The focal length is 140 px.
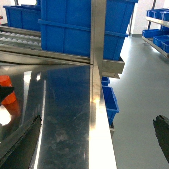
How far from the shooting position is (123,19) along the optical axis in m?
0.706

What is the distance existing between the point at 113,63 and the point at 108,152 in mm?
572

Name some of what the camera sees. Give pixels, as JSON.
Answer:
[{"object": "grey floor", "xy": [145, 88]}, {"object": "small blue bin", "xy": [109, 100]}]

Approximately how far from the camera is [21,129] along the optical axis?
0.084 meters

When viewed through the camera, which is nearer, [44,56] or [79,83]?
[79,83]

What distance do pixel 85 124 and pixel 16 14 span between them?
3.780 ft

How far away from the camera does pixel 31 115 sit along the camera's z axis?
0.403 m

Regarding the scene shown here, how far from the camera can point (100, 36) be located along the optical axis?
2.195ft

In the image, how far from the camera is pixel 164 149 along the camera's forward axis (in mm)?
86

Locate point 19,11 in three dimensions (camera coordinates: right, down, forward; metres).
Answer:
(-0.517, -0.585, 1.122)

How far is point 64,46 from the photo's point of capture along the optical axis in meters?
0.797

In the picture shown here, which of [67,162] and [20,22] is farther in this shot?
[20,22]

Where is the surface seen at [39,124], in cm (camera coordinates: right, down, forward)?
(-3.3, 3.0, 10.4)

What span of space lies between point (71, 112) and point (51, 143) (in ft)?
0.394

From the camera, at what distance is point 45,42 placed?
796 mm

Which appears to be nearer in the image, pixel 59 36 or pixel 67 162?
pixel 67 162

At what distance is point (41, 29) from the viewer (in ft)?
2.448

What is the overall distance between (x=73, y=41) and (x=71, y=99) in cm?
41.5
